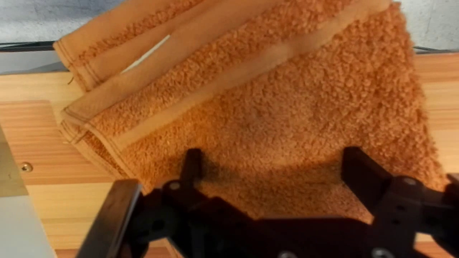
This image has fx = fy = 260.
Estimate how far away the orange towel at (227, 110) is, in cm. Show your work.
Actual size ≈ 20.5 cm
Endpoints: (62, 110), (425, 110)
Apparent size = 425 - 62 = 363 px
Distance from the camera = focal length × actual size / apparent size = 260 × 20.5 / 363 = 14.7 cm
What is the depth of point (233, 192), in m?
0.164
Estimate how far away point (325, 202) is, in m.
0.163
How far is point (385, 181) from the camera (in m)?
0.122
